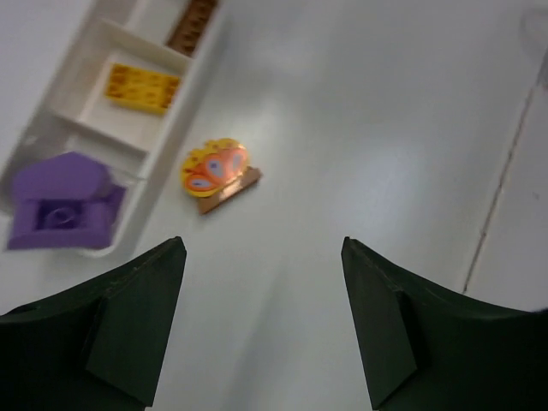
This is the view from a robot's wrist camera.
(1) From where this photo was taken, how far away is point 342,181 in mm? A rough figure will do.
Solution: 338
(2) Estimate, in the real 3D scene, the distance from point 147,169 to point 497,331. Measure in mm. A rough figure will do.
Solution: 246
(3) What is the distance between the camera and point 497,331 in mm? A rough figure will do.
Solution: 47
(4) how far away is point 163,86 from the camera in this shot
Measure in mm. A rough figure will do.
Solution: 292
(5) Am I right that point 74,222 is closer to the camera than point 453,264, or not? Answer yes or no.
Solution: yes
